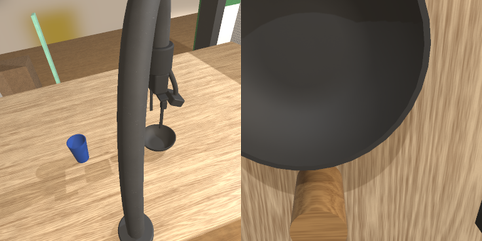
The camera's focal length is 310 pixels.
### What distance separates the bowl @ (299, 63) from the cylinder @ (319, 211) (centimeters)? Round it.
9 centimeters

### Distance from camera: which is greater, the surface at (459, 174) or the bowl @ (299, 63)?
the surface at (459, 174)

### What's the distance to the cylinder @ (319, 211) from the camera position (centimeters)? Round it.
17 centimeters

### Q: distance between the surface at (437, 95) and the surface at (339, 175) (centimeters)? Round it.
8 centimeters

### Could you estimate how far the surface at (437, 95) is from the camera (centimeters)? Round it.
21 centimeters

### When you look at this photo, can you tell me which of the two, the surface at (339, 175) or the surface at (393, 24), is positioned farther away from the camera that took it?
the surface at (339, 175)

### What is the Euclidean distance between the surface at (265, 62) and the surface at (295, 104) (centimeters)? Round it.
3 centimeters

